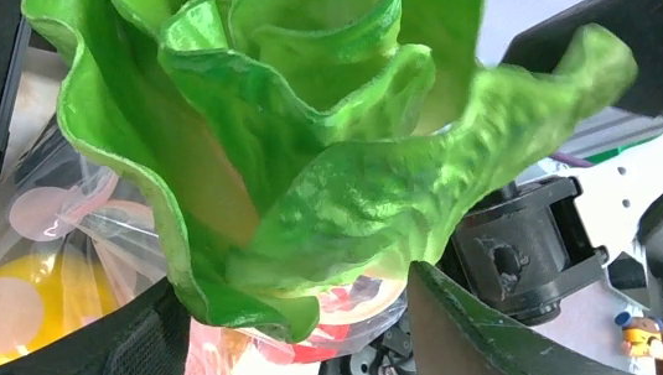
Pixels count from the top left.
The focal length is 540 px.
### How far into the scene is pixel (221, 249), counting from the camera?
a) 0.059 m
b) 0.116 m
b

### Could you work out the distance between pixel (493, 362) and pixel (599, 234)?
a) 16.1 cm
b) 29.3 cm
b

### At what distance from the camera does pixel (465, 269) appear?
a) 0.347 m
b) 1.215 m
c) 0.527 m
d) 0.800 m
a

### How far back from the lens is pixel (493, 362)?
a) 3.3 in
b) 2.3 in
a

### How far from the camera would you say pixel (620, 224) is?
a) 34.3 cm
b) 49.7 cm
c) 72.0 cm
a

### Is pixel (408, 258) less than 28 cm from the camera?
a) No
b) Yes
b

